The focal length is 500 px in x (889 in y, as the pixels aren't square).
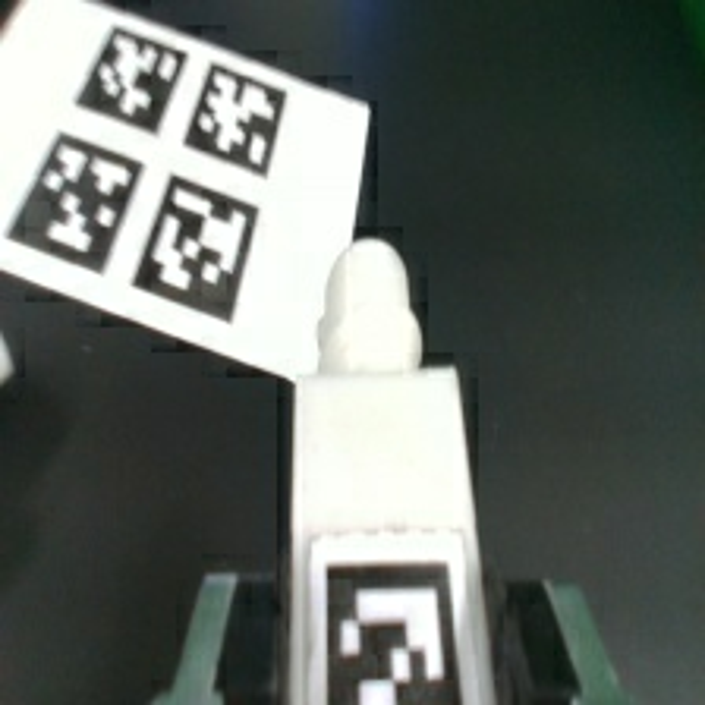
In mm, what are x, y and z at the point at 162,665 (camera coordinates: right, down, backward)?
(-68, 63, -175)

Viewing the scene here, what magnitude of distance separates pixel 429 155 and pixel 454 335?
8.0 cm

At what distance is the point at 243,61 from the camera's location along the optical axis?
308mm

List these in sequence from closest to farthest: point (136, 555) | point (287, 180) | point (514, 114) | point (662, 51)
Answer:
point (136, 555) → point (287, 180) → point (514, 114) → point (662, 51)

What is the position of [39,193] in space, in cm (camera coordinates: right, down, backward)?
(-15.5, -4.2, -24.3)

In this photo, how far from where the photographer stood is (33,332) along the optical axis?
0.21m

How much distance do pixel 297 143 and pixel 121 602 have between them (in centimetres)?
16.7

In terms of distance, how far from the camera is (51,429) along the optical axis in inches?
7.87

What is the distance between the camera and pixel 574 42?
1.238 feet

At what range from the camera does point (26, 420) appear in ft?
0.66

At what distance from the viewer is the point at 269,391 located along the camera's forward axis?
0.22m

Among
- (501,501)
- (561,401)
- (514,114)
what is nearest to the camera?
(501,501)

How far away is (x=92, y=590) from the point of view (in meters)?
0.18

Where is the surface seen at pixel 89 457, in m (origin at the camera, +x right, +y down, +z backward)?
(-0.106, 0.025, -0.198)

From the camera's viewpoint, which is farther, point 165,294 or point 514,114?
point 514,114

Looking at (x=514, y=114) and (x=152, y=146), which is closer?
(x=152, y=146)

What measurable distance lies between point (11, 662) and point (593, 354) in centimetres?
26.4

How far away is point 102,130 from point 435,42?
216 millimetres

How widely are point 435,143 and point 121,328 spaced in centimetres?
18.8

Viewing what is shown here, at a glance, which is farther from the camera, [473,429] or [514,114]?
[514,114]

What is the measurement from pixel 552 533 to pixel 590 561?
0.02m

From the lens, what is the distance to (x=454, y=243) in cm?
27.5

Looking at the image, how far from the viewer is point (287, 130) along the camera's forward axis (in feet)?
0.95
